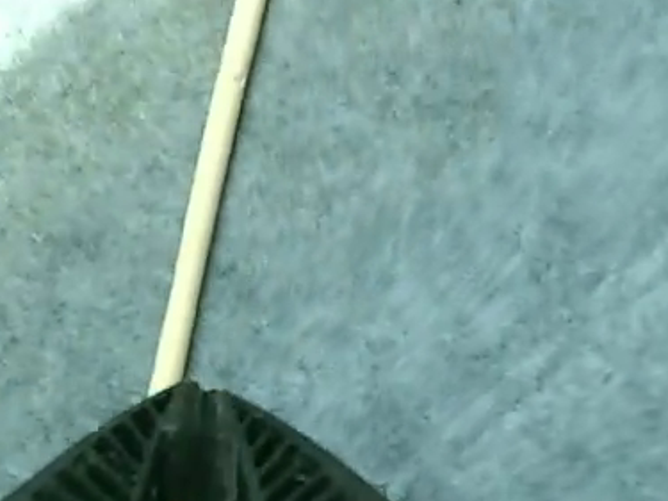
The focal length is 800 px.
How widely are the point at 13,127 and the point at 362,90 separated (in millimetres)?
69

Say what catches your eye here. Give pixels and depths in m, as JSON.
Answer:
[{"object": "chopstick", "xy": [227, 120], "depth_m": 0.154}, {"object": "carpet", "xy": [526, 189], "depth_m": 0.154}]

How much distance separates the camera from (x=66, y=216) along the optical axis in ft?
0.505

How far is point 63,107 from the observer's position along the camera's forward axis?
0.156 metres

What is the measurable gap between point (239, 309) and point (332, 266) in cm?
1.9

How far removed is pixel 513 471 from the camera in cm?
14.9

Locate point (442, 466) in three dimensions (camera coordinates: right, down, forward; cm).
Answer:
(2.0, 3.9, 14.9)

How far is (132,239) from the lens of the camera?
0.153 metres

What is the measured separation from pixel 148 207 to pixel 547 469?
89mm

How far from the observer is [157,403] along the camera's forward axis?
122 mm

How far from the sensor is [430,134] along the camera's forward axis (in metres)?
0.155

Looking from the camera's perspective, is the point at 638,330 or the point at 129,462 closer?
the point at 129,462

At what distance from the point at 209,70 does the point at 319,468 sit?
8.4cm

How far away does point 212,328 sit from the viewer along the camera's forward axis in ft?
0.498

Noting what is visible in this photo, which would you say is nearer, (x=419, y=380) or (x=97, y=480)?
(x=97, y=480)

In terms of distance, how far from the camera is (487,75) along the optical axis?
0.513 ft

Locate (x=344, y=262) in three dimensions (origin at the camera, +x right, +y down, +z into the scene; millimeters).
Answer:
(2, 2, 153)
